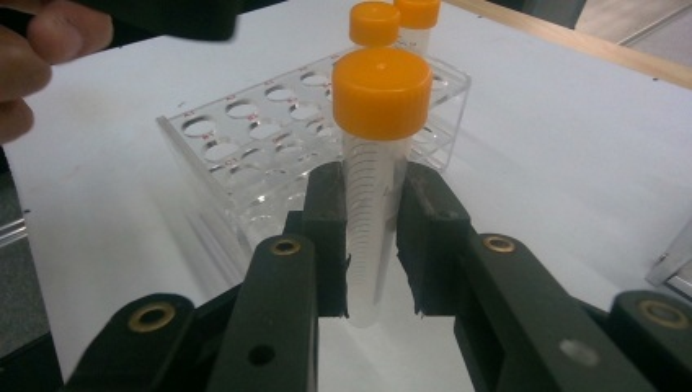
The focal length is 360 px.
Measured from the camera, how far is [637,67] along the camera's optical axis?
1.276 ft

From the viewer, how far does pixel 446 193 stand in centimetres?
8.1

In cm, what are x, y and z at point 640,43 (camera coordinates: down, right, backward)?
(-83.5, 161.7, -193.2)

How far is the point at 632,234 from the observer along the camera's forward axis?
0.216 m

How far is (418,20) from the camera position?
0.153 metres

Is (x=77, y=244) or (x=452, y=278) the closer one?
(x=452, y=278)

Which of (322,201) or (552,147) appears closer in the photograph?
(322,201)

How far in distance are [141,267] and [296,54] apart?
0.866 feet

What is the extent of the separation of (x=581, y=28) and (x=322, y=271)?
256.3 centimetres

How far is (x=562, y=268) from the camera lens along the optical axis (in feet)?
0.657

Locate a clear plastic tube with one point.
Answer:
(371,203)

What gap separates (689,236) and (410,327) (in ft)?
0.520

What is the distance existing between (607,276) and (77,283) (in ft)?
0.976

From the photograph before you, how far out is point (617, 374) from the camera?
4.3 centimetres

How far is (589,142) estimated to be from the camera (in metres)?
0.274

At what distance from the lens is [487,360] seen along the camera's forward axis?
0.066 m

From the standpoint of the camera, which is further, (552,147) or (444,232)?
(552,147)

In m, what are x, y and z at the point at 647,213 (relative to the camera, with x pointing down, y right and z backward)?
(0.011, 0.194, -0.227)
